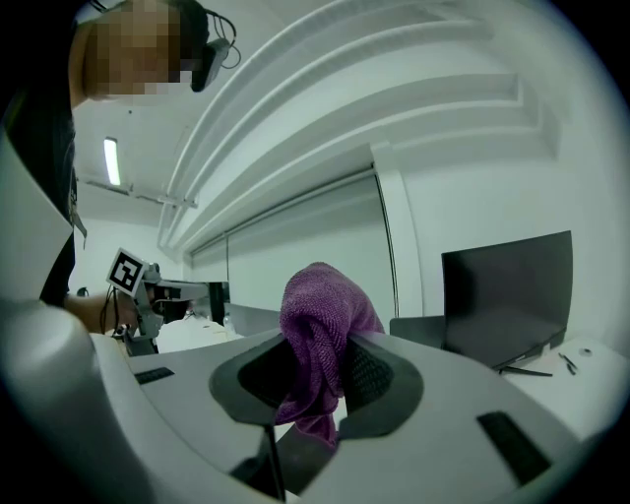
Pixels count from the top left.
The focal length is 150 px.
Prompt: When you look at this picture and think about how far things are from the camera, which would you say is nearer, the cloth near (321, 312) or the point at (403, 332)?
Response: the cloth near (321, 312)

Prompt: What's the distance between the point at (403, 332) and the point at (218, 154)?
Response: 54.3 inches

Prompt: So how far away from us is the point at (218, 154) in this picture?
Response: 30.2 inches

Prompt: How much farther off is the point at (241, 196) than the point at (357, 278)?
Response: 13.6 inches

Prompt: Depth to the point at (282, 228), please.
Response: 46.3 inches

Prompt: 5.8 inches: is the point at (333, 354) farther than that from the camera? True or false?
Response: false

